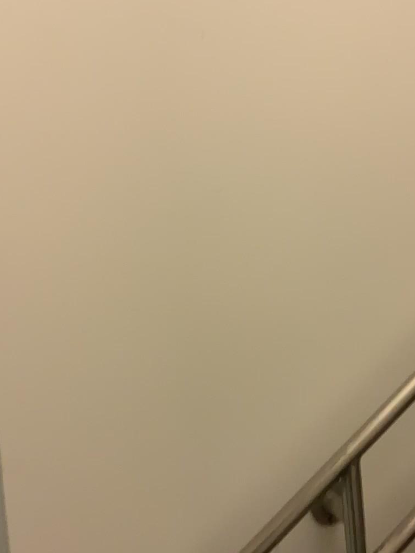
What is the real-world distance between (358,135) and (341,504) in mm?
602

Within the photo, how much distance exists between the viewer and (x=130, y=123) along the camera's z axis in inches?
52.0

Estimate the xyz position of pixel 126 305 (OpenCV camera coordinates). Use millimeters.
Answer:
(-121, 43, 1336)

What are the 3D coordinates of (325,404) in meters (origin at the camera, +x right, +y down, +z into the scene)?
(0.20, 0.21, 1.47)

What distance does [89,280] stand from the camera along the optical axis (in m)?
1.31

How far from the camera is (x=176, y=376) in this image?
1372mm

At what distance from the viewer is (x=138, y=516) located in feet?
4.48

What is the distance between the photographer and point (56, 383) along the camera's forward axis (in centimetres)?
131

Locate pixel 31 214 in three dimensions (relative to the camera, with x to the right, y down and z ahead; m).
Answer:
(-0.25, -0.09, 1.28)

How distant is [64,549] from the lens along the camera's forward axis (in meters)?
1.32

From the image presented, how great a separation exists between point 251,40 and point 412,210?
0.40 metres

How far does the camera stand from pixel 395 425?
151 cm

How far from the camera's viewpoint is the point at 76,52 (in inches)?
50.6

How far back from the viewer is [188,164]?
1358 mm
